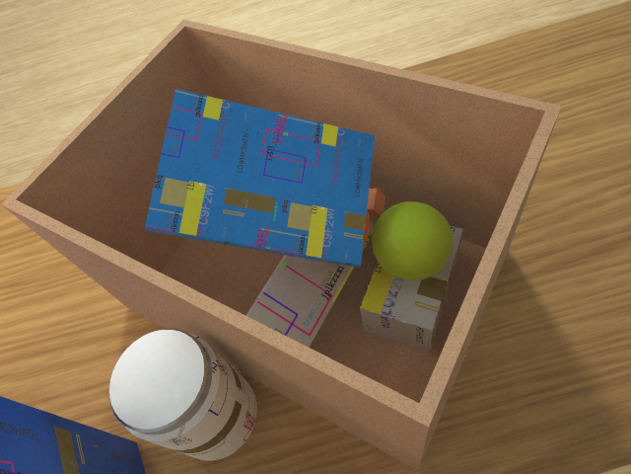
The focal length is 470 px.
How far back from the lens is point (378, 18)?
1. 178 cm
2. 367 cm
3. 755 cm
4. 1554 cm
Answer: 1
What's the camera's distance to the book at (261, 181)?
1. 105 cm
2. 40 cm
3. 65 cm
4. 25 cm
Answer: 2
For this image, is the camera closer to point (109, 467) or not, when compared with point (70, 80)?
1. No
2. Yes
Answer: 2
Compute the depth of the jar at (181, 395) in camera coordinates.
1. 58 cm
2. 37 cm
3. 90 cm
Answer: 2
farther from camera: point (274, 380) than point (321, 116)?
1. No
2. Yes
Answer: 1
